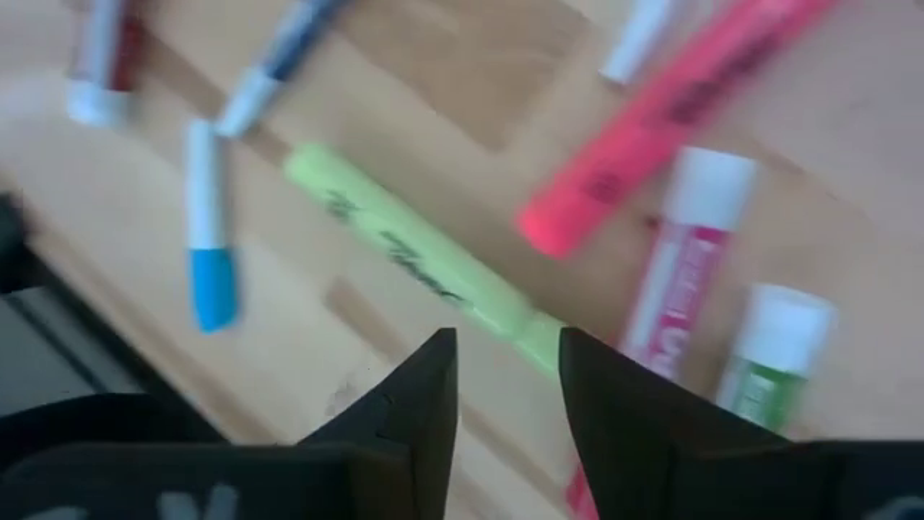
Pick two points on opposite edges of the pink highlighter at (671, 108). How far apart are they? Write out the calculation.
True span: about 1.7 cm
Endpoints: (648, 84), (694, 132)
Span in the image = sqrt((694 - 648)^2 + (132 - 84)^2) = 66 px
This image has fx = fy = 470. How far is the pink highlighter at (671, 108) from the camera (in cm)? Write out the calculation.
Depth = focal length * true span / span in the image = 470 * 1.7 / 66 = 12.1 cm
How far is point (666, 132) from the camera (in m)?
0.117
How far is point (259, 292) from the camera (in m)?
0.197
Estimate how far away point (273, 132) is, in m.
0.176
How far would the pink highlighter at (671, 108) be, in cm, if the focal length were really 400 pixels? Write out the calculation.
Depth = focal length * true span / span in the image = 400 * 1.7 / 66 = 10.3 cm
